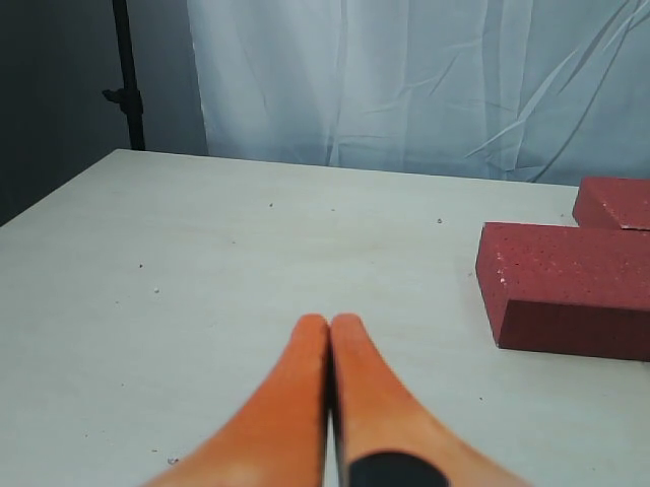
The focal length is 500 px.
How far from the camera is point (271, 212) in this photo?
0.583 m

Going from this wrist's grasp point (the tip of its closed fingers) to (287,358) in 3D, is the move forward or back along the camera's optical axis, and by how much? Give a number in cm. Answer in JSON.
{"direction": "back", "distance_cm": 2.6}

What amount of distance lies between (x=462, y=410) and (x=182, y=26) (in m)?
0.607

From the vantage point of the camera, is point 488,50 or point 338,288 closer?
point 338,288

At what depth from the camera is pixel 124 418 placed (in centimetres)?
32.8

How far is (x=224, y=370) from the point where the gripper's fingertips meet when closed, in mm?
269

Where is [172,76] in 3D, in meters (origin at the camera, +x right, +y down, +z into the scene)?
(-0.222, -0.210, 0.734)

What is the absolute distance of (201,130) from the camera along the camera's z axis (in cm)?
76.3

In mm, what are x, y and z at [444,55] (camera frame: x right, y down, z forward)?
(155, -213, 647)

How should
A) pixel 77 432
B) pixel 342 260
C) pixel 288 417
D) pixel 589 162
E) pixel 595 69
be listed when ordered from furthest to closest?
pixel 589 162, pixel 595 69, pixel 342 260, pixel 77 432, pixel 288 417

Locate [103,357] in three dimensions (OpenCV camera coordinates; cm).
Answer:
(-16.4, 10.2, 37.5)

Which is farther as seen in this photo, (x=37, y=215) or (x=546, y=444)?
(x=37, y=215)

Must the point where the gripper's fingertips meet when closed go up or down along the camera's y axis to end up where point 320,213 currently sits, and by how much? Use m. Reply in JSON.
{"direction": "up", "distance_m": 0.040}

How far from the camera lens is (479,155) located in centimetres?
70.0

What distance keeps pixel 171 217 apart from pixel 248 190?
0.356 ft

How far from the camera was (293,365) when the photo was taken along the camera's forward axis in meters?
0.090

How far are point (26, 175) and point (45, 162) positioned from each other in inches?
1.35

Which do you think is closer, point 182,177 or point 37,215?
point 37,215

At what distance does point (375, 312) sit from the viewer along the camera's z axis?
0.428 meters

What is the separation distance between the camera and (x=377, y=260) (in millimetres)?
500

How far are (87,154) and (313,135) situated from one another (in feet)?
1.288

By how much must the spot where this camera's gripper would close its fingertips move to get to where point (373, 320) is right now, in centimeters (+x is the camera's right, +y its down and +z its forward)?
(4.0, 5.2, 30.0)

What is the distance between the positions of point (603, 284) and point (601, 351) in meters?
0.051

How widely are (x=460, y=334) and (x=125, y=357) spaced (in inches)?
10.26

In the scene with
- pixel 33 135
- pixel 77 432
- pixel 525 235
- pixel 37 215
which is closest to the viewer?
pixel 77 432

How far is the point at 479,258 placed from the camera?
471 mm

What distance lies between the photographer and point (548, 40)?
618 mm
